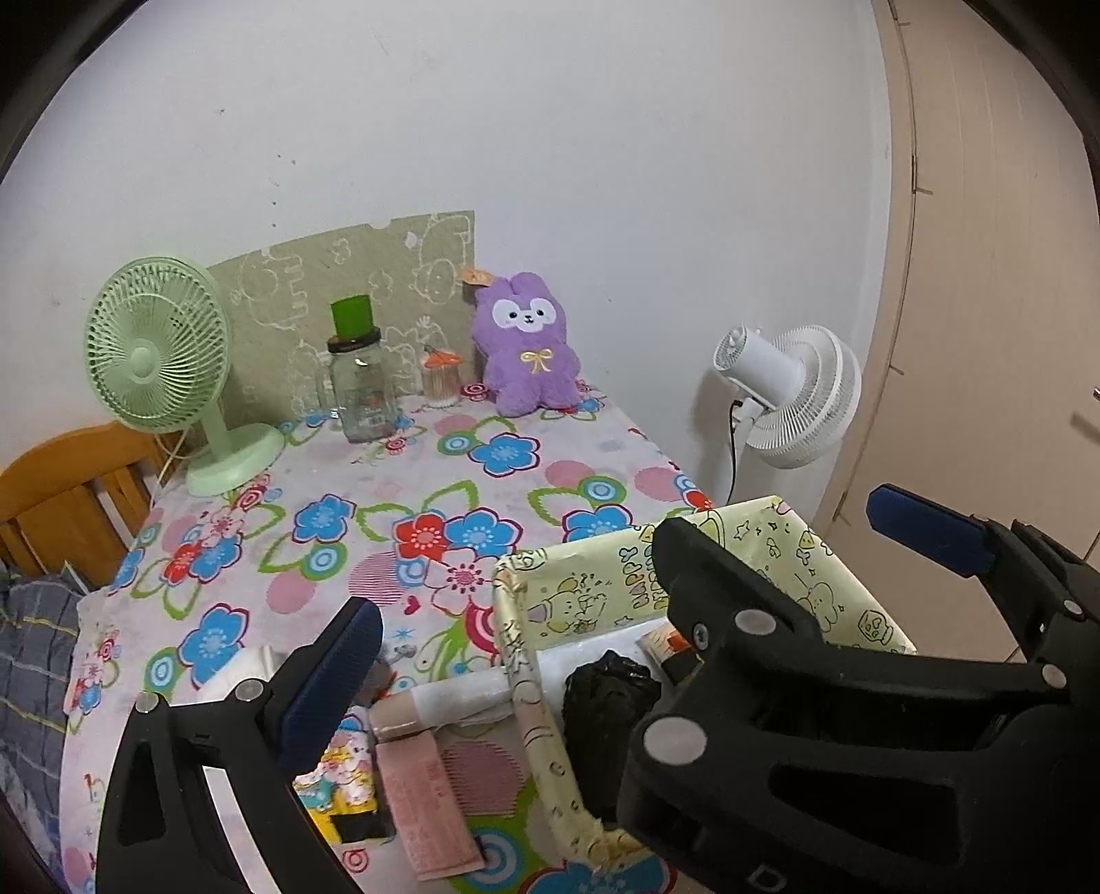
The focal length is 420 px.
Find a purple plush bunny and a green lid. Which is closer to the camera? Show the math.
Purple plush bunny: at (517, 330), depth ≈ 54.9 cm
Green lid: at (353, 315), depth ≈ 44.3 cm
Comparison: 44.3 < 54.9
Answer: green lid
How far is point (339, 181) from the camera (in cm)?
43.2
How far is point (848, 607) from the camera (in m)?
0.195
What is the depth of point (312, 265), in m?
0.487
